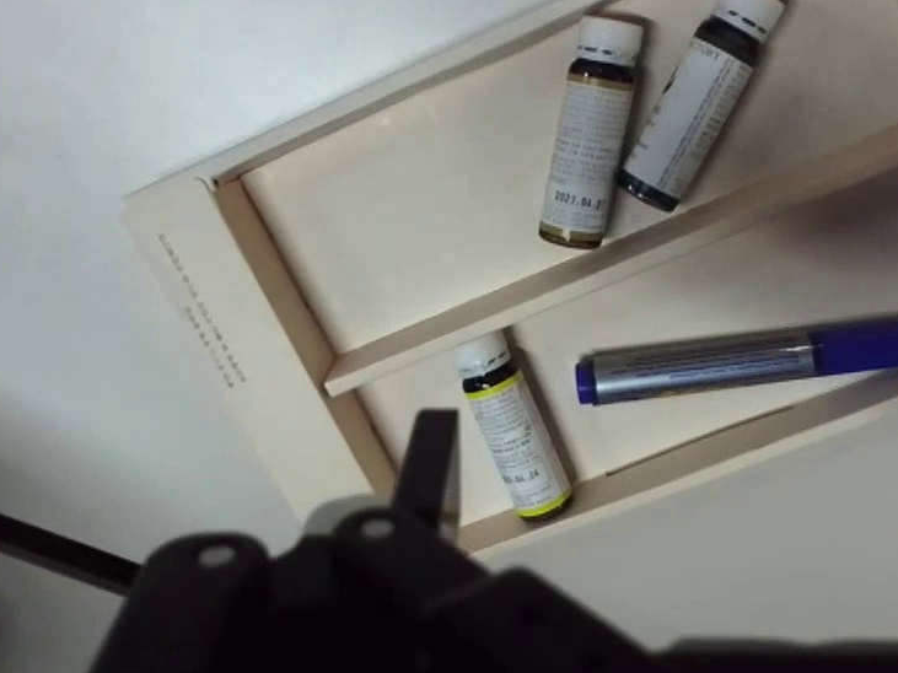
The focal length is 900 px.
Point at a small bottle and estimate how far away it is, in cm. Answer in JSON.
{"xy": [520, 439], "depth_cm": 34.4}
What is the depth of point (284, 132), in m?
0.314
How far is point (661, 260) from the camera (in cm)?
31.9
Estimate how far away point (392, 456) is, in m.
0.375
